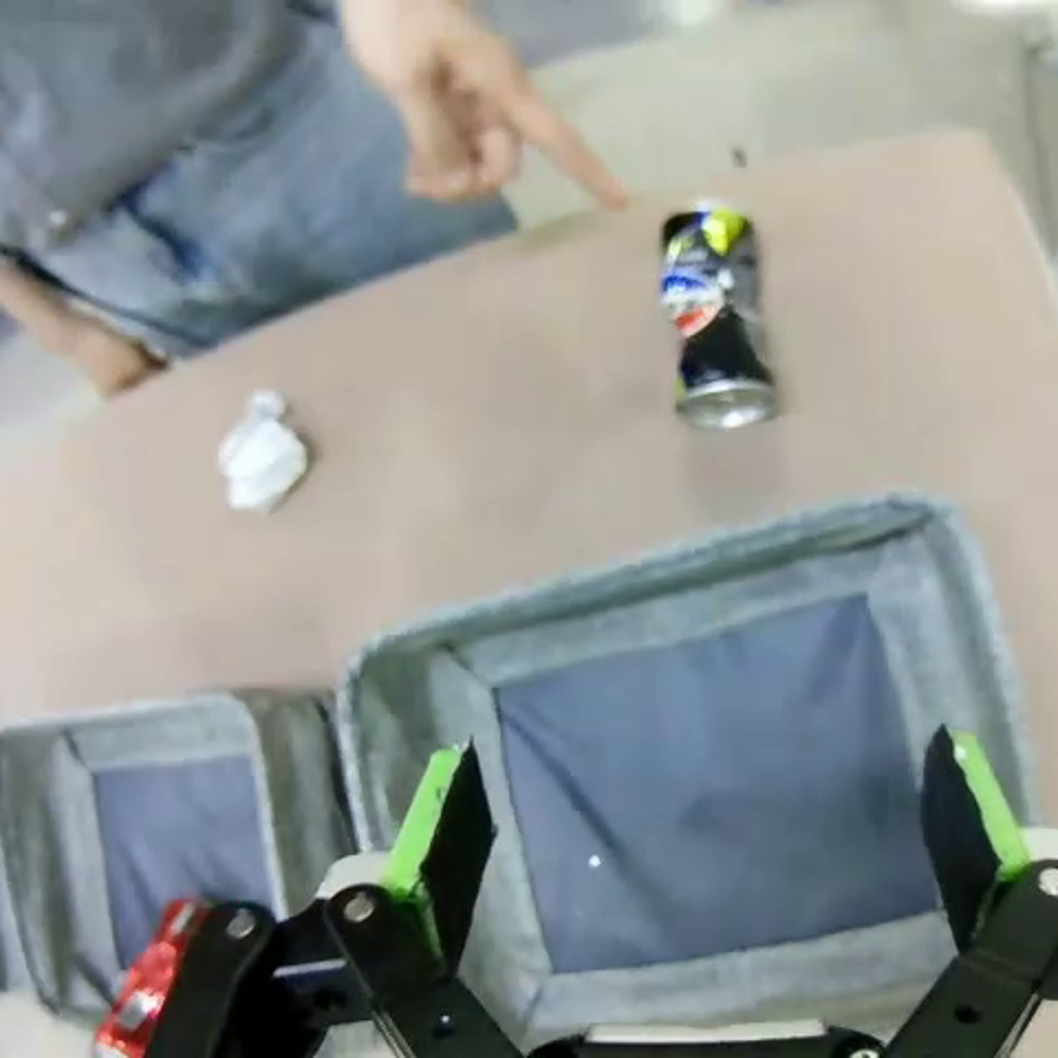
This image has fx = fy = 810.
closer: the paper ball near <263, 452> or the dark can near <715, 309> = the dark can
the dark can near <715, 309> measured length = 118 millimetres
